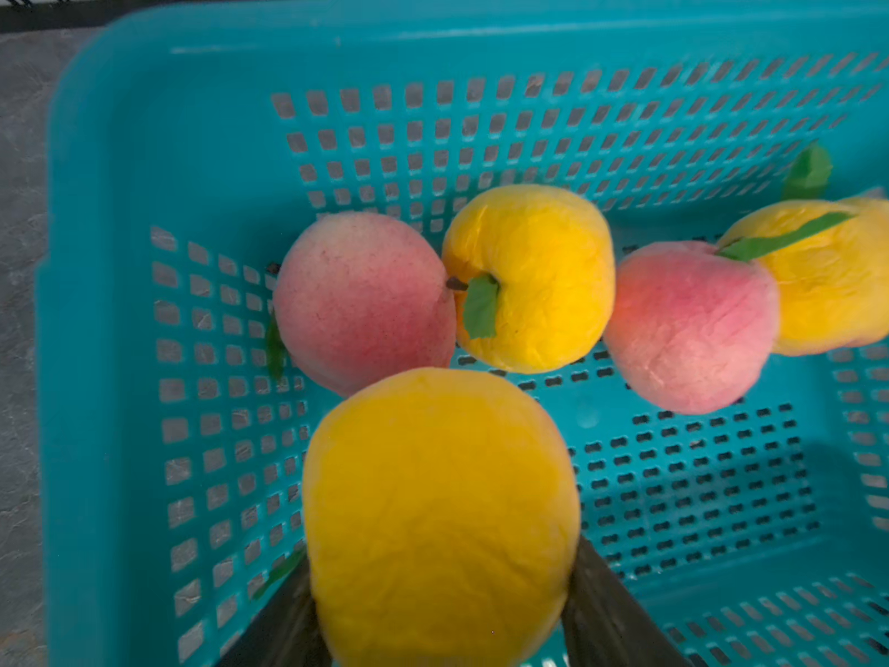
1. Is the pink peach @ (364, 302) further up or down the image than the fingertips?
In the image, the pink peach @ (364, 302) appears further up.
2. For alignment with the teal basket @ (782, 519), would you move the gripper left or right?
Right!
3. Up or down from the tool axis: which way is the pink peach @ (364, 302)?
Go up.
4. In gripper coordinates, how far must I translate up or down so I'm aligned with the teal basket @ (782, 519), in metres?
Go 0.092 m down.
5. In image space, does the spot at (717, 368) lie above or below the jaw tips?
The spot at (717, 368) appears above the jaw tips in the shot.
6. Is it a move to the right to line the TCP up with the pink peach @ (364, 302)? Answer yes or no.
no
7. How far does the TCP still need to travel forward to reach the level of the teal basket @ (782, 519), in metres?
That'd be 0.081 m.
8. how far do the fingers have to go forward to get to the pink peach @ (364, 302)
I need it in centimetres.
5.8 cm from the fingertips.
